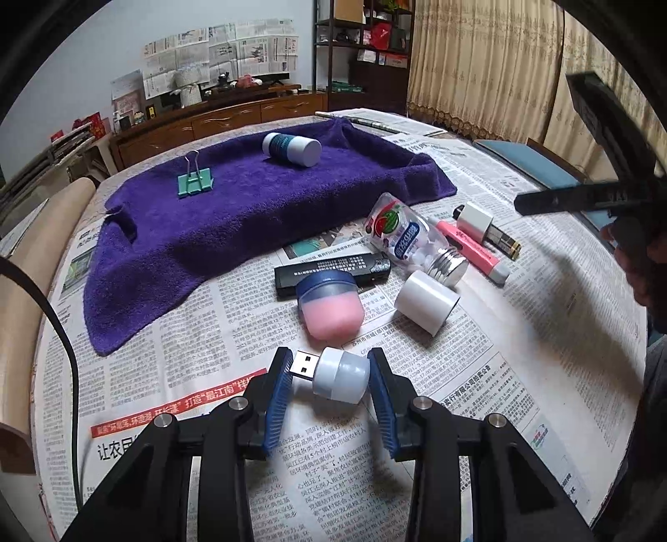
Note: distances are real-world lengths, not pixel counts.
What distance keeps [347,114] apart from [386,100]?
2.311m

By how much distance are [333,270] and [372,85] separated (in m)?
2.748

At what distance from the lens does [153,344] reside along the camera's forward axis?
0.450ft

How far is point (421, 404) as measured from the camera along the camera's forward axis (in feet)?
0.241

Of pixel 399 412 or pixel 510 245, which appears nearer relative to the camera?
pixel 399 412

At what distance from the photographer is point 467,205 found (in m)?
0.197

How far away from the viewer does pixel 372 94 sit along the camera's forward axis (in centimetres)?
202.1

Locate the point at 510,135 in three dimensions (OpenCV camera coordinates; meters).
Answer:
(1.592, -1.357, 1.517)

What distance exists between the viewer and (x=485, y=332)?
0.148m

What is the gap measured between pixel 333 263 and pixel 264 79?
89.31 inches

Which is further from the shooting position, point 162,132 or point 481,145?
point 162,132

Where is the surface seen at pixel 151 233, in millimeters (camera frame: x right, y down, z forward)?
(-178, -56, 207)

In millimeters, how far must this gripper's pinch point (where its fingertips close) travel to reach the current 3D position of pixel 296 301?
47

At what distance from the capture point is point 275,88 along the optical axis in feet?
5.076

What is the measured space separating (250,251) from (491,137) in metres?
2.568

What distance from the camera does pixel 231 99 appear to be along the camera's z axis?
1450 millimetres

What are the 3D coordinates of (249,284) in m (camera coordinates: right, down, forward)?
(-0.054, -0.004, 0.170)

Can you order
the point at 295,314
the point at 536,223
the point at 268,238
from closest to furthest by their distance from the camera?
the point at 295,314 < the point at 268,238 < the point at 536,223

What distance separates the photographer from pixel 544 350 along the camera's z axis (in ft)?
0.446

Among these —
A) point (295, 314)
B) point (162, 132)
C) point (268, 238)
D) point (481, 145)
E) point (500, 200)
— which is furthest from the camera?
point (162, 132)

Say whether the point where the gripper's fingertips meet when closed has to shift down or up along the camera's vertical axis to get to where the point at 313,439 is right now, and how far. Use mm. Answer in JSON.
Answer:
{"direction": "down", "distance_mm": 38}

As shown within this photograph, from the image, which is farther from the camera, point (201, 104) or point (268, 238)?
point (201, 104)

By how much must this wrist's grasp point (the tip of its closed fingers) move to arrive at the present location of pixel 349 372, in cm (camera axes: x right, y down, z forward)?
(0.8, -0.1, -2.9)

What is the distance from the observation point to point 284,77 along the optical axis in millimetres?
1614

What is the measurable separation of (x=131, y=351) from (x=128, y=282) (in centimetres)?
4.7

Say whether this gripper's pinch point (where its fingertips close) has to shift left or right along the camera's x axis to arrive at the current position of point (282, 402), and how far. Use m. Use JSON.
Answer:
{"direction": "left", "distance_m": 0.018}

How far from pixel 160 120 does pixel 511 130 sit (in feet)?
9.321
